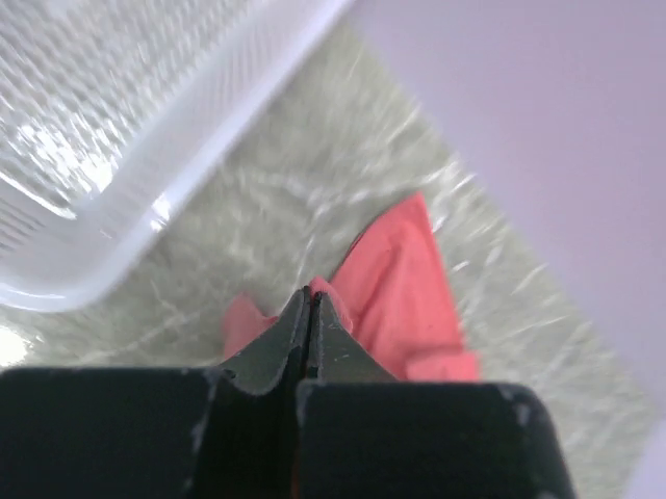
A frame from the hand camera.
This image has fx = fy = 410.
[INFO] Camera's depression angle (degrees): 61 deg
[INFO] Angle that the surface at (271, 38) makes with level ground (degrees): 73 deg
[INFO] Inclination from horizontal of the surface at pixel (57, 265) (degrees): 73 deg
